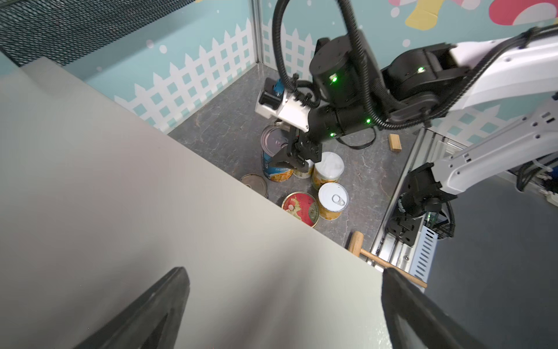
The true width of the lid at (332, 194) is 2.9 inches.
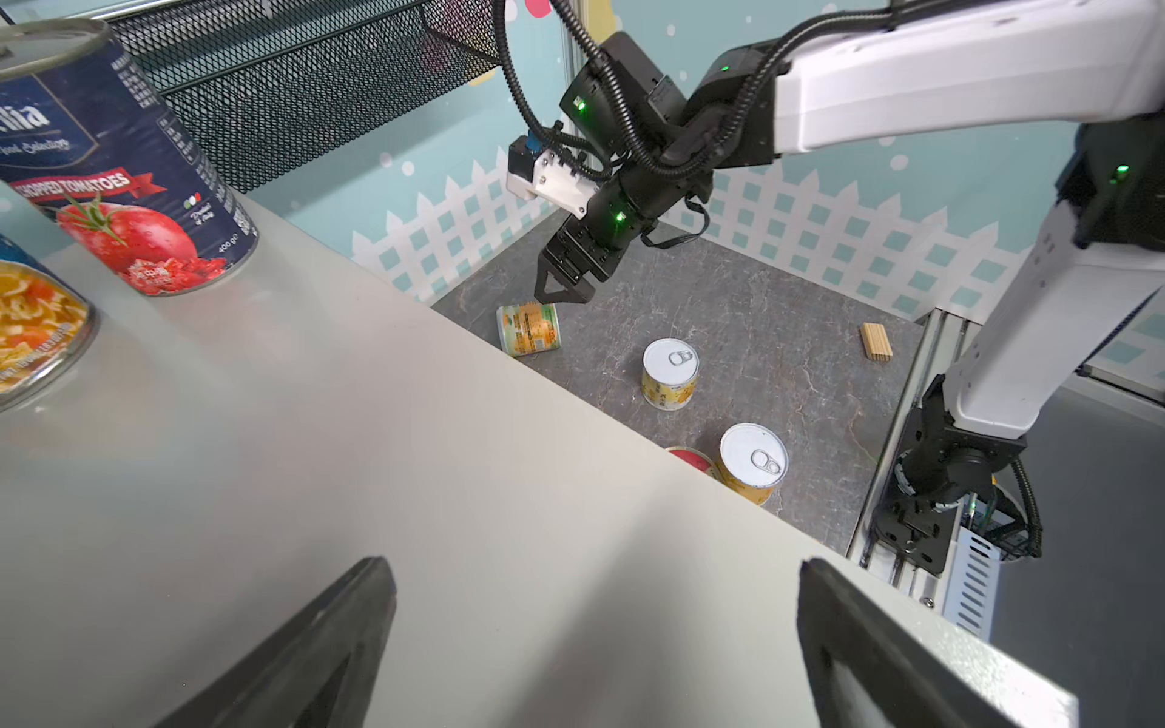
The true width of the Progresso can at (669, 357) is 2.8 inches.
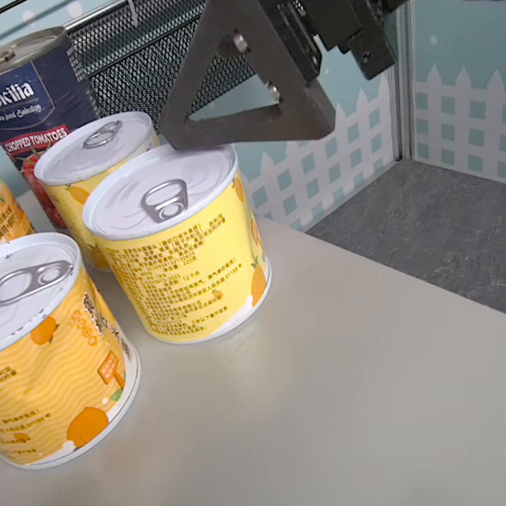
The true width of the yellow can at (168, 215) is 2.7 inches.
